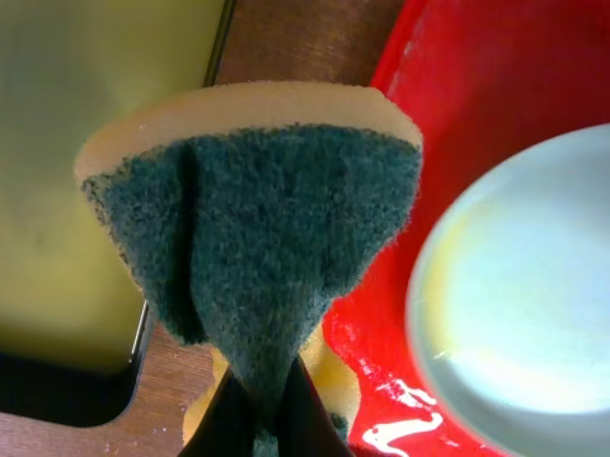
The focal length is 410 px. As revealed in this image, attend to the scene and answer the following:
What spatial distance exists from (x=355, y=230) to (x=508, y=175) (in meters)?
0.189

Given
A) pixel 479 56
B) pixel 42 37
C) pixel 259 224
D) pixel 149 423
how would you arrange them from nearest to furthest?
1. pixel 259 224
2. pixel 42 37
3. pixel 479 56
4. pixel 149 423

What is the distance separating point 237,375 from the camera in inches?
2.95

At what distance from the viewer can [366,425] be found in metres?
0.260

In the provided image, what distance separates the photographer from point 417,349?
0.242 metres

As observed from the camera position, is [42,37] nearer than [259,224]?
No

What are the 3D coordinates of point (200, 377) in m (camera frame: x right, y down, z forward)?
(-0.062, 0.089, 0.240)

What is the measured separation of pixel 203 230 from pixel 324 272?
0.071 ft

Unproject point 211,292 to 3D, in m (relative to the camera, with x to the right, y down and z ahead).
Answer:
(-0.016, 0.011, 0.068)

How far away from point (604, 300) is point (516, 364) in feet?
0.195

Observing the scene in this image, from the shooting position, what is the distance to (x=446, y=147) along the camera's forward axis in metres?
0.228

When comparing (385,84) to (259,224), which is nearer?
(259,224)

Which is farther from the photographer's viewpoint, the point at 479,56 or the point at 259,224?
the point at 479,56

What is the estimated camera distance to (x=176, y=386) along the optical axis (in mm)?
239

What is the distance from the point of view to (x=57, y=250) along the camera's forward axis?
8.12 inches

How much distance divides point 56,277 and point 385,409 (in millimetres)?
208

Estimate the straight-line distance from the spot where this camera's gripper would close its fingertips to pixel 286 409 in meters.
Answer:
0.027

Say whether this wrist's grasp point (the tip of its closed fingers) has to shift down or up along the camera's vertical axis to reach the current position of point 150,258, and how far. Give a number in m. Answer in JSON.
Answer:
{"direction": "up", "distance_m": 0.029}

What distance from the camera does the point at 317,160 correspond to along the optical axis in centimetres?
6.1

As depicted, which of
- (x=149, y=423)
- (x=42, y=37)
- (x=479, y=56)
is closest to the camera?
(x=42, y=37)

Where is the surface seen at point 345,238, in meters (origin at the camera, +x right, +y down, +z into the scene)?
(0.006, 0.002, 0.069)

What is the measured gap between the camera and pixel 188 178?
2.32 inches

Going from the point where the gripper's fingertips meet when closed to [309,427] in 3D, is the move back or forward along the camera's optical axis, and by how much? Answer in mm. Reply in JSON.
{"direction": "back", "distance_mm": 33}

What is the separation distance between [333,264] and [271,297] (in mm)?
12

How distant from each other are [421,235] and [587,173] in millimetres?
90

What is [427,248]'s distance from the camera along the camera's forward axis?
0.755ft

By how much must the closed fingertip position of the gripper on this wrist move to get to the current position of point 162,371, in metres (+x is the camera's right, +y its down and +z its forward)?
(-0.075, 0.050, 0.141)
